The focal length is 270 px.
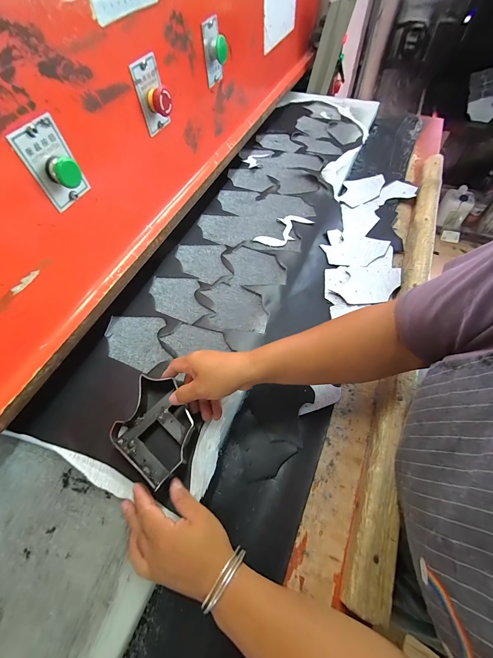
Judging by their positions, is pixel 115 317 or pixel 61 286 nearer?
pixel 61 286

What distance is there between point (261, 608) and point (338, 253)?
57.2cm

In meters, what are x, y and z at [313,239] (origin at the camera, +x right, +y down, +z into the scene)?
(0.147, -0.197, 0.598)

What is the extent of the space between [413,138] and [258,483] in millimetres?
990

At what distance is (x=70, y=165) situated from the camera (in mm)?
331

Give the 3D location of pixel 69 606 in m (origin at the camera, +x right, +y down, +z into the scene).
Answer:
(-0.199, 0.312, 0.306)

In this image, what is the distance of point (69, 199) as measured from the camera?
0.36m

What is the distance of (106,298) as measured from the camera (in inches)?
17.84

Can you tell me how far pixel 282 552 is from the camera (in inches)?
13.10

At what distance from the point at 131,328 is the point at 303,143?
72.6 cm

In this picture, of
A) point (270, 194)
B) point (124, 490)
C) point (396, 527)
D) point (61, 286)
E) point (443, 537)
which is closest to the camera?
point (443, 537)

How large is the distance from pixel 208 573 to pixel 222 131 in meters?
0.80

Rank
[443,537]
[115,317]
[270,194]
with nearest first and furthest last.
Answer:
[443,537], [115,317], [270,194]

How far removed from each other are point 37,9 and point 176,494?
1.776 ft

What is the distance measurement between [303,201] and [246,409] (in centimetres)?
51.1

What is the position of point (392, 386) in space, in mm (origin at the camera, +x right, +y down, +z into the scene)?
(216, 85, 402)

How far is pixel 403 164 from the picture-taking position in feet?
2.41

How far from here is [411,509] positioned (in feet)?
0.77

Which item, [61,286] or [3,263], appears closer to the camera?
[3,263]

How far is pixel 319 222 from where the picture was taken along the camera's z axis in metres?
0.62

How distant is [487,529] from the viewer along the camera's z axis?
167 mm

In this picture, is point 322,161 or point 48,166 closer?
point 48,166

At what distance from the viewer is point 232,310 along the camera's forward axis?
50.4 centimetres
